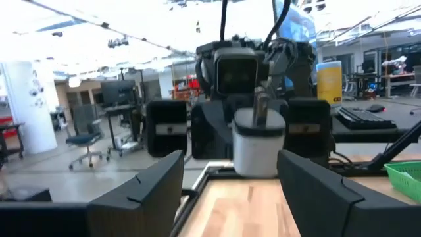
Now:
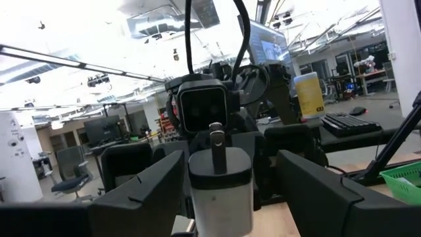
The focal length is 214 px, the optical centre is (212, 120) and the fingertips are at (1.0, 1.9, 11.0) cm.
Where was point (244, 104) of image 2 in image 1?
[271, 75]
